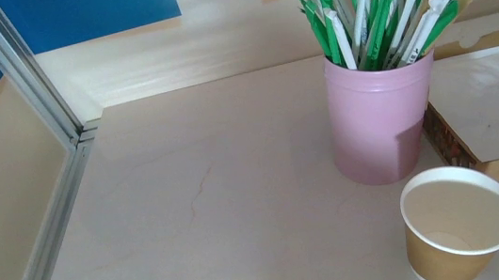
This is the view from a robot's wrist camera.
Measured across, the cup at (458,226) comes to 10 cm.
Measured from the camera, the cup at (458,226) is 37 cm away.
